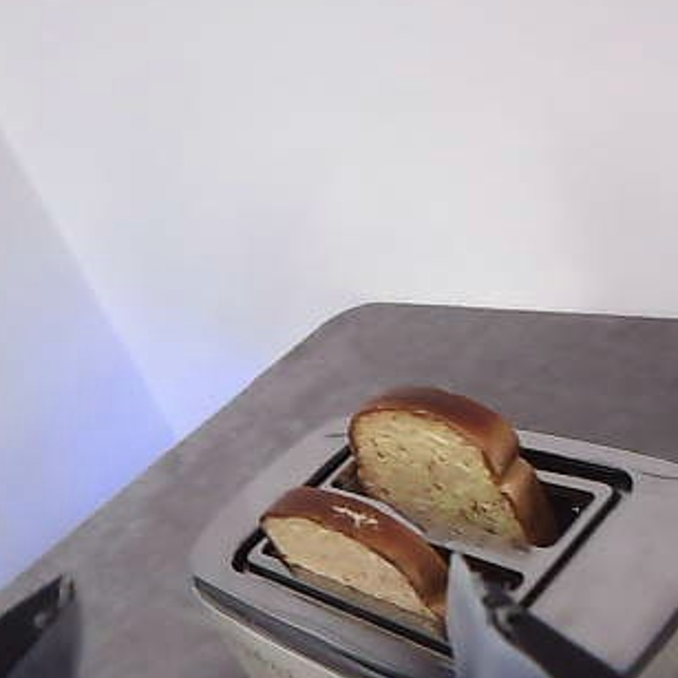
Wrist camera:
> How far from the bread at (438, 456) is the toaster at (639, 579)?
about 4.6 inches
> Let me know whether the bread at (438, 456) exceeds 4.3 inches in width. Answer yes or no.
no
